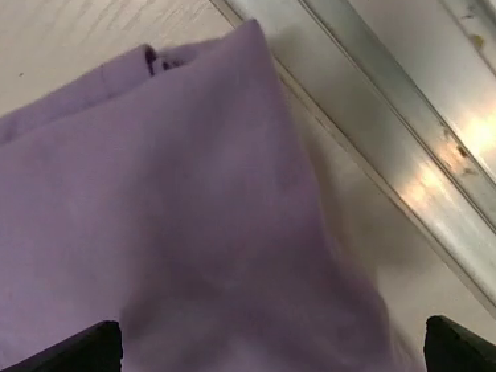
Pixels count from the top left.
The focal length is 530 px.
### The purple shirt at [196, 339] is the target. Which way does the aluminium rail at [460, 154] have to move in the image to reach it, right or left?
Left.

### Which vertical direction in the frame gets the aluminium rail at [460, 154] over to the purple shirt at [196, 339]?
Down.

